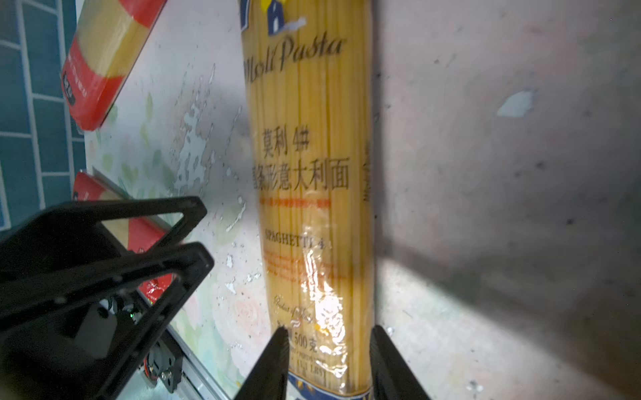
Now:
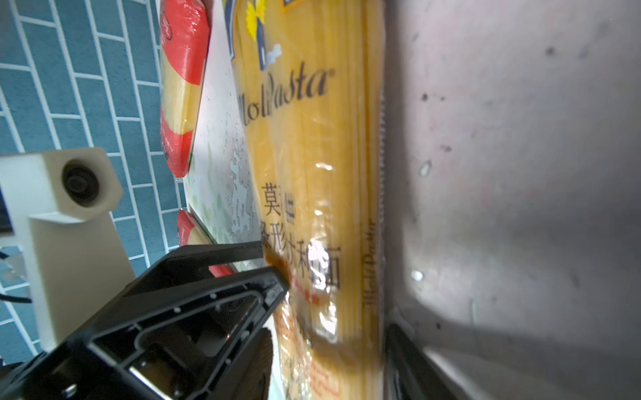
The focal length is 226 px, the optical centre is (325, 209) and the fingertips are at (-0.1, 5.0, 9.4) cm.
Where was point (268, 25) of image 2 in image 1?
[289, 3]
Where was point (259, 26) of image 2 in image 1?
[273, 3]
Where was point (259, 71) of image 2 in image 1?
[267, 36]
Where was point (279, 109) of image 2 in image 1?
[295, 64]
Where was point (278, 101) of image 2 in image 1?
[298, 57]
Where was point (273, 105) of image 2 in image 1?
[290, 61]
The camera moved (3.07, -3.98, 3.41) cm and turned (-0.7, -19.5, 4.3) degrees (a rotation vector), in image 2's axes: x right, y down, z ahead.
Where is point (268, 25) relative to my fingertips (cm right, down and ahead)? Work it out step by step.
Same point in image 1: (289, 3)
Lens distortion: small
Corrected for the turn = (289, 3) rotated by (0.7, 19.5, -4.3) degrees = (351, 0)
Shift in x = 351 − 268 = 83 px
Pixels from centre = 351 − 325 = 26 px
Depth = (focal length × move right − pixels from centre × move ahead) / shift = (226 × 3.07 − 26 × 3.41) / 83 = (693.82 − 88.66) / 83 = 605.16 / 83 = 7.3 cm
Right of the camera ≈ -1.9 cm
Down from the camera ≈ -5.6 cm
Offset = (right, down, depth) − fingertips = (-1.9, -5.6, 7.3) − (-0.1, 5.0, 9.4) = (-1.8, -10.6, -2.1) cm
Between the fingers? no
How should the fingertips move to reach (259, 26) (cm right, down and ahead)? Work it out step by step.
Same point in image 1: (273, 3)
Lens distortion: small
Corrected for the turn = (273, 3) rotated by (0.7, 19.5, -4.3) degrees = (336, 6)
Shift in x = 336 − 259 = 77 px
Pixels from centre = 336 − 325 = 11 px
Depth = (focal length × move right − pixels from centre × move ahead) / shift = (226 × 3.07 − 11 × 3.41) / 77 = (693.82 − 37.51) / 77 = 656.31 / 77 = 8.5 cm
Right of the camera ≈ -2.5 cm
Down from the camera ≈ -6.5 cm
Offset = (right, down, depth) − fingertips = (-2.5, -6.5, 8.5) − (-0.1, 5.0, 9.4) = (-2.4, -11.5, -0.9) cm
Between the fingers? no
